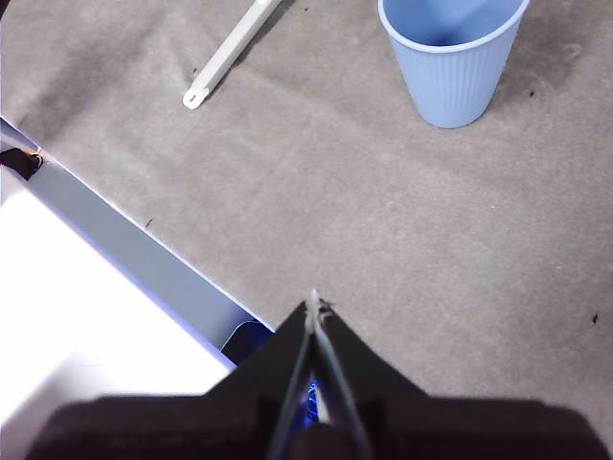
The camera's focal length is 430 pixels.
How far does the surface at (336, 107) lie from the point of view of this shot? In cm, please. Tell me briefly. The depth of the surface at (336, 107) is 36.6 centimeters.
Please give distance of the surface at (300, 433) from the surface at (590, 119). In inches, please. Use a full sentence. A straight line from the surface at (300, 433) to the surface at (590, 119) would be 12.8 inches long.
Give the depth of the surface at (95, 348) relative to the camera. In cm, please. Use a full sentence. Seen from the camera, the surface at (95, 348) lies at a depth of 36.4 centimeters.
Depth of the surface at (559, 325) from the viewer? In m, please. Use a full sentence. The z-distance from the camera to the surface at (559, 325) is 0.275 meters.
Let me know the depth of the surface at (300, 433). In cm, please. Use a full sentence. From the viewpoint of this photo, the surface at (300, 433) is 6.9 centimeters away.
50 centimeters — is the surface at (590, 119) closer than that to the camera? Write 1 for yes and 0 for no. 1
